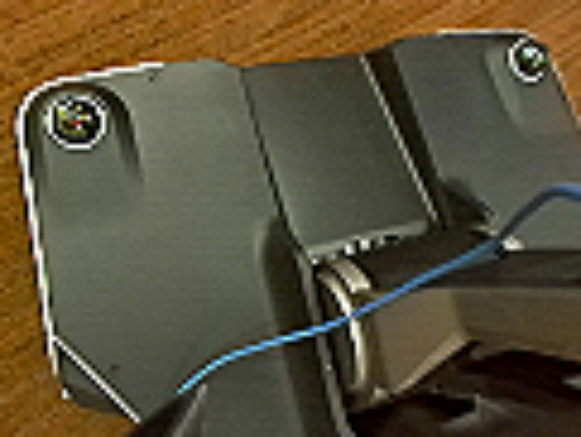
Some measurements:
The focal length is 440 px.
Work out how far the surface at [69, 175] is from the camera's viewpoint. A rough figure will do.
40 cm

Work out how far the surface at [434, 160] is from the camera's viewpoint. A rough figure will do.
51 cm

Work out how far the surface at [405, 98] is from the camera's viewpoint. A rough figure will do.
53 cm

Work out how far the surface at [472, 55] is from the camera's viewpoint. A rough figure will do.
56 cm

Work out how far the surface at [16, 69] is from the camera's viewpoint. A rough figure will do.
67 cm

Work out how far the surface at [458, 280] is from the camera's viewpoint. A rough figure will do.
27 cm

